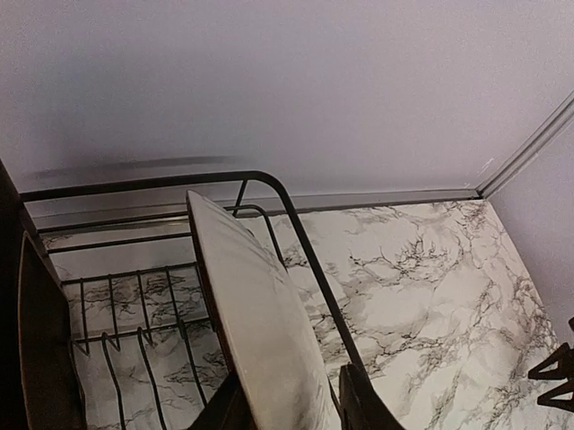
Prompt: right shift needed to reach the rack seen at <106, 339>?
Response: no

